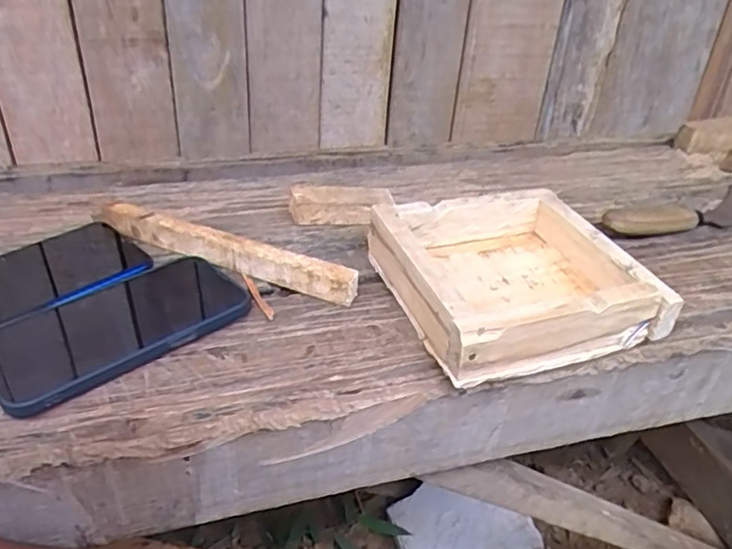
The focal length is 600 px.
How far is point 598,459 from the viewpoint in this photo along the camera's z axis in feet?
3.526

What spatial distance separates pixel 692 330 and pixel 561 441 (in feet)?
0.379

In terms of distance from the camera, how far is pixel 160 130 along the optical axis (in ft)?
2.136

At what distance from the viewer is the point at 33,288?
0.737 m

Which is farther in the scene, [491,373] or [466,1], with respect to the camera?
[466,1]

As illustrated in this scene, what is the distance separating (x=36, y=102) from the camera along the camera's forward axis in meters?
0.601

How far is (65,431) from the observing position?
30.4 centimetres

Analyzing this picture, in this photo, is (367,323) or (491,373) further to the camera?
(367,323)

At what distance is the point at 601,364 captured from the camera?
1.245 feet

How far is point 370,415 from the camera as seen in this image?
344 mm

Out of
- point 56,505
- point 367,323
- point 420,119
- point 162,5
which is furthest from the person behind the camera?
point 420,119

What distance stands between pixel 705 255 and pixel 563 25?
1.123 ft

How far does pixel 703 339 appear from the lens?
15.85 inches

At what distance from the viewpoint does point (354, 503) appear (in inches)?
38.22

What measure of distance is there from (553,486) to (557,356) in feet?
0.726

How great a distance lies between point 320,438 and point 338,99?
44.3 cm

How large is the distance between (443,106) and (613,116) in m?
0.235

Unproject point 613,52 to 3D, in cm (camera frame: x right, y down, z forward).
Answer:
(29.7, -26.7, 72.4)

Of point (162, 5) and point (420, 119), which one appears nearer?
point (162, 5)

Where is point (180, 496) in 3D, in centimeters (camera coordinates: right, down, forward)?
(-10.3, 12.4, 33.3)

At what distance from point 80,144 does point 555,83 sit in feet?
1.816

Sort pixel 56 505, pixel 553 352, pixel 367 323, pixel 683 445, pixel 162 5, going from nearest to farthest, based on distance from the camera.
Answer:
pixel 56 505 < pixel 553 352 < pixel 367 323 < pixel 162 5 < pixel 683 445

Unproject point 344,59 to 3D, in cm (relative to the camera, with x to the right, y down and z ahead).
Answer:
(-2.3, -23.1, 64.8)
